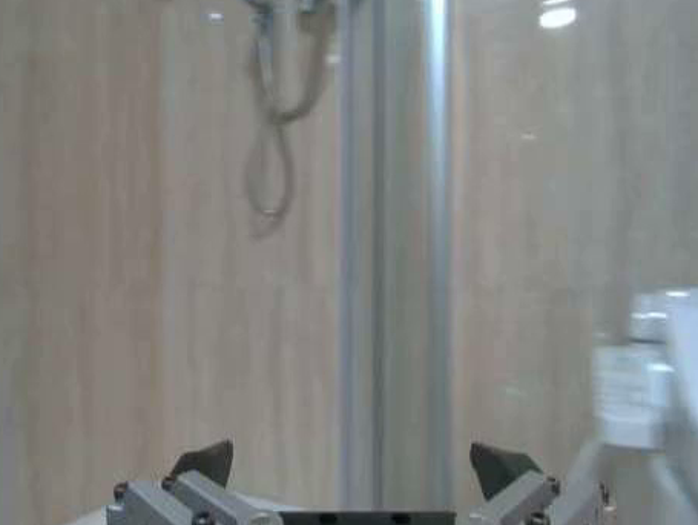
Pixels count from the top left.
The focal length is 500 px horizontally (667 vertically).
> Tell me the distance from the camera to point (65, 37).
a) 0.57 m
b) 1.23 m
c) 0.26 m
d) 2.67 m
b
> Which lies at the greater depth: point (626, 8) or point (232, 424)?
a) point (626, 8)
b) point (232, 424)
b
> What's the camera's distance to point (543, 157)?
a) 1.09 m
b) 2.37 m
a
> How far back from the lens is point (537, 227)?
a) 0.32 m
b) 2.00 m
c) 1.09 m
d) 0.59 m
c
